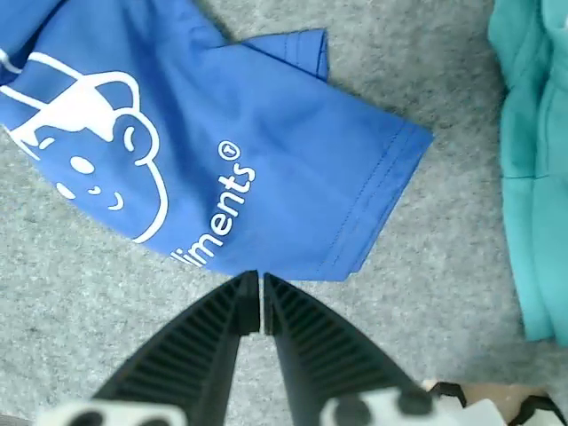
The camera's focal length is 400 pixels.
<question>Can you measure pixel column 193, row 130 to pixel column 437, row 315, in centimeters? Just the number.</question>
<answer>17.7</answer>
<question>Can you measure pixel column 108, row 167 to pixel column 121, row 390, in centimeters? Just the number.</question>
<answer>14.6</answer>
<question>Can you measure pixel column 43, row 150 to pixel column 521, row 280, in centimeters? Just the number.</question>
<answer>26.1</answer>
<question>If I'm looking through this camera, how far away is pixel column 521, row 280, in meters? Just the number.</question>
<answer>0.227</answer>
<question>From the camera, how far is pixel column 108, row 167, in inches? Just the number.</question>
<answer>8.0</answer>
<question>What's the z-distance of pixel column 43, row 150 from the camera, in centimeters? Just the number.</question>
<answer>19.5</answer>
